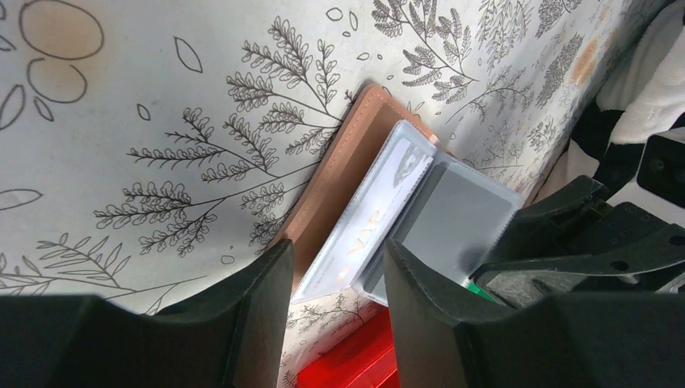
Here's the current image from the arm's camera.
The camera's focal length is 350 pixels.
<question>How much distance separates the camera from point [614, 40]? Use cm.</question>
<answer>about 35.6 centimetres</answer>
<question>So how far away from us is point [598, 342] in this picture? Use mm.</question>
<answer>about 31 millimetres</answer>
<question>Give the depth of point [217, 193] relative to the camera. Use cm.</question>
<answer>about 11.3 centimetres</answer>
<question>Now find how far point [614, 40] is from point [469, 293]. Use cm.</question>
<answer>about 41.3 centimetres</answer>
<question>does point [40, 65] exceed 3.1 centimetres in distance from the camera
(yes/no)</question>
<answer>yes</answer>
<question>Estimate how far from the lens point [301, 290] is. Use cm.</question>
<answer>about 16.0 centimetres</answer>
